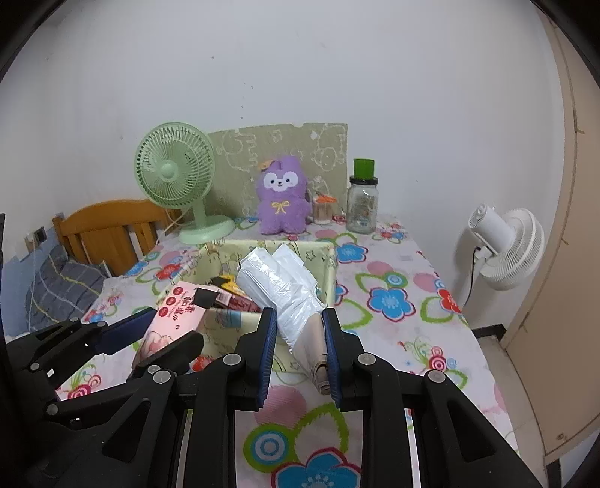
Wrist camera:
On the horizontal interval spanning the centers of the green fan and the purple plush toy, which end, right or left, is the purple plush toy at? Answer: right
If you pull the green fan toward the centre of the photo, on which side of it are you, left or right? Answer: right
